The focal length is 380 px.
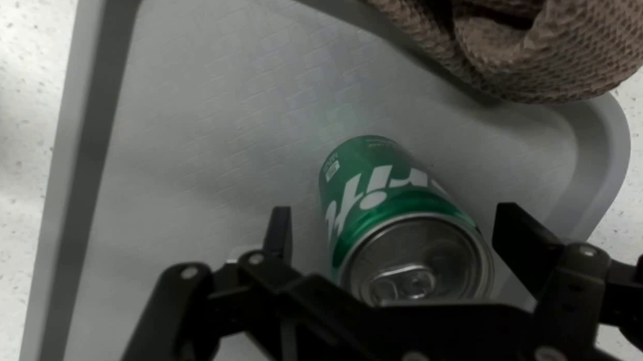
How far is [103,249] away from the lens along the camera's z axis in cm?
23.4

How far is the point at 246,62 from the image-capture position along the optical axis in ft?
0.657

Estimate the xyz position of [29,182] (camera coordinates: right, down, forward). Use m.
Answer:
(-0.170, 0.001, 0.220)

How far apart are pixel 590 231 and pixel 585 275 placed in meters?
0.165

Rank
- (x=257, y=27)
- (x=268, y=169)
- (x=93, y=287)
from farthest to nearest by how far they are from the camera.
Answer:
(x=93, y=287) > (x=268, y=169) > (x=257, y=27)

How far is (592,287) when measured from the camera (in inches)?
3.56

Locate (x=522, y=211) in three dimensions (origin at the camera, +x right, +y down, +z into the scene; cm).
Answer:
(7.8, 1.2, 14.7)

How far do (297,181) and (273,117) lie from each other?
0.132 ft

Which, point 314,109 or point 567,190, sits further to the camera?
point 567,190

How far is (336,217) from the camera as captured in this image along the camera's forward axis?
0.146 m

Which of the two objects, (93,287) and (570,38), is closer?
(570,38)

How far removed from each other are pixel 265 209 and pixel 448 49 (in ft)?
0.439

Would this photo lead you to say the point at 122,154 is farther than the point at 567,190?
No

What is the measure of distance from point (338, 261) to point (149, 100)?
0.144 metres

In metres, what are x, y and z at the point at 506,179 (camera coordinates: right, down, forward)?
(0.114, 0.000, 0.232)

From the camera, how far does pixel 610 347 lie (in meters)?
0.286

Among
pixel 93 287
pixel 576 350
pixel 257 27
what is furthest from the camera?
pixel 93 287

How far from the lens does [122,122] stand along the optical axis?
20.8cm

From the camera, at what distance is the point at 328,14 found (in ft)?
0.636

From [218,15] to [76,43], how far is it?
0.069 metres

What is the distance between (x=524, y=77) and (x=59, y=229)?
0.243 m

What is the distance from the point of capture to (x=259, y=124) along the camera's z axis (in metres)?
0.212

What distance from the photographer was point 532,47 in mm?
126
